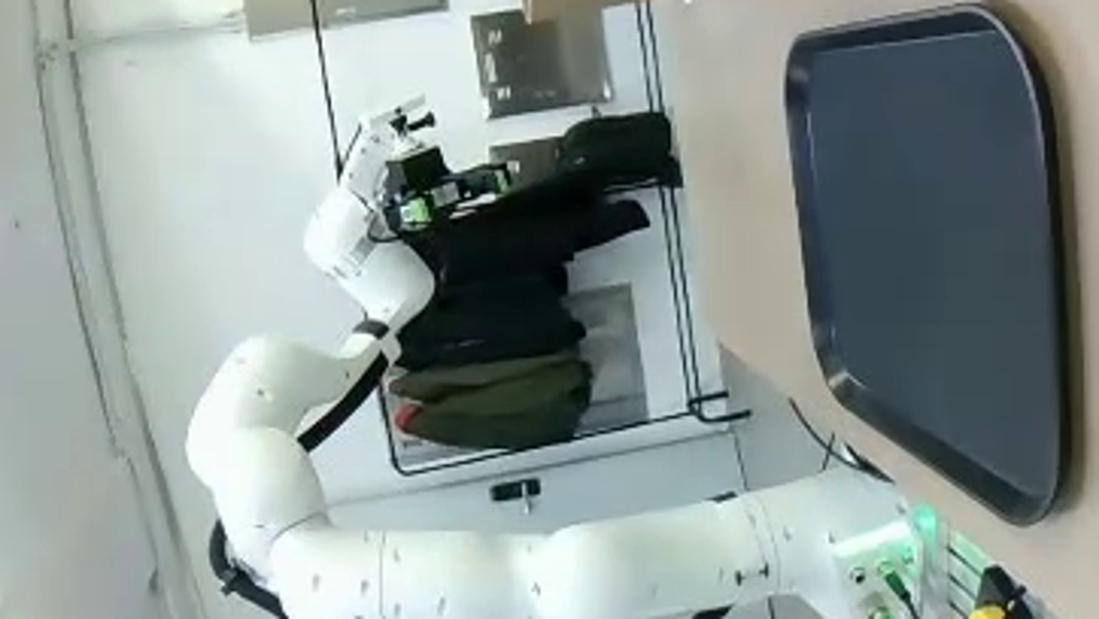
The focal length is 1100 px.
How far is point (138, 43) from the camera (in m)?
3.768
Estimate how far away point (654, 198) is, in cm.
430.4
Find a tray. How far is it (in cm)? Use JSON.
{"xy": [930, 253], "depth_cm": 62.2}
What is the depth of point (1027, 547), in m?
0.565
